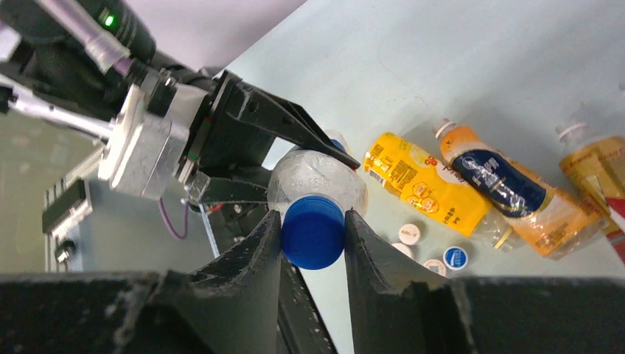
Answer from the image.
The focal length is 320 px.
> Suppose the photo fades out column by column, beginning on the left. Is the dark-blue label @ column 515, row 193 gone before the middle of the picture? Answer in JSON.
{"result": "no"}
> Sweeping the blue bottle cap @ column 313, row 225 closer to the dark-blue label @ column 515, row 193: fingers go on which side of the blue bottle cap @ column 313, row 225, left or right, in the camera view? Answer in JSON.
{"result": "left"}
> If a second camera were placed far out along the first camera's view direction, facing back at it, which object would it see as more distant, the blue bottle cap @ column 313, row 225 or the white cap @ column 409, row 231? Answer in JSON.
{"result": "the blue bottle cap"}
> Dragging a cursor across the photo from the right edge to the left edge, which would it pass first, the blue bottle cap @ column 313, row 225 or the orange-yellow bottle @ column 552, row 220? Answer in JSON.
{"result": "the orange-yellow bottle"}
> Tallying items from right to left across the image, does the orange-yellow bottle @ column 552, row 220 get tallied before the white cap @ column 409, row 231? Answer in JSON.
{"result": "yes"}
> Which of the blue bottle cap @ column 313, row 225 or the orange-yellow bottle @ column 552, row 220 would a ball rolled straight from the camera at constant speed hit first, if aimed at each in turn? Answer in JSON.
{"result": "the blue bottle cap"}
